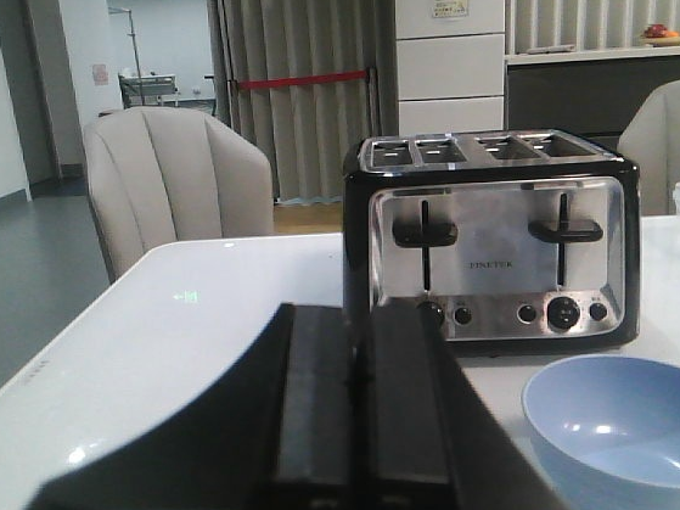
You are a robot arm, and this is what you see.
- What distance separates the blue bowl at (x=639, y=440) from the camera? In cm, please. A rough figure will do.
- 41 centimeters
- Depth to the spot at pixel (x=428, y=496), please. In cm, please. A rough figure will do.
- 7 centimeters
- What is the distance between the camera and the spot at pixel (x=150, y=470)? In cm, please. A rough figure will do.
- 7 centimeters
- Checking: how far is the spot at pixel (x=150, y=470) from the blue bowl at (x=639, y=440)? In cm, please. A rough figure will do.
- 42 centimeters
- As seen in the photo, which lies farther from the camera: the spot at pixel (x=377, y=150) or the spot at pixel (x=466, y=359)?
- the spot at pixel (x=377, y=150)
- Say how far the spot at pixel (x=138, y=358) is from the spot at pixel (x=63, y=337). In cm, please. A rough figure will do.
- 12 centimeters
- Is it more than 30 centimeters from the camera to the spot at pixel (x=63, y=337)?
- yep
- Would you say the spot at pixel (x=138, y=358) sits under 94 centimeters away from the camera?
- yep
